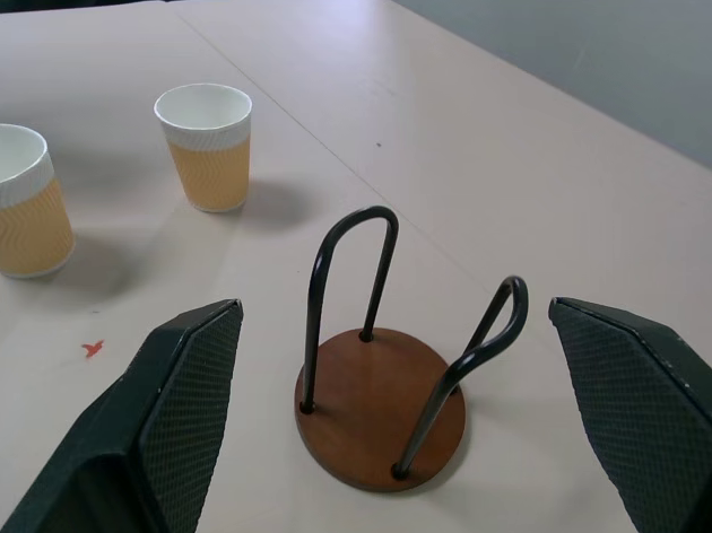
How far apart are the surface at x=292, y=108 and the surface at x=96, y=302 in real space, point to point (centimetres)? Format: JSON
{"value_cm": 31.3}
Find the depth of the surface at x=274, y=190. In centimetres, please. Format: JSON
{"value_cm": 40.7}
How much distance lies between the surface at x=274, y=190 and the surface at x=37, y=311, point to point (centimetres)? Format: JSON
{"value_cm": 20.5}
I wonder if the surface at x=414, y=228 is further away from the camera than the surface at x=199, y=130. Format: JSON
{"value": true}
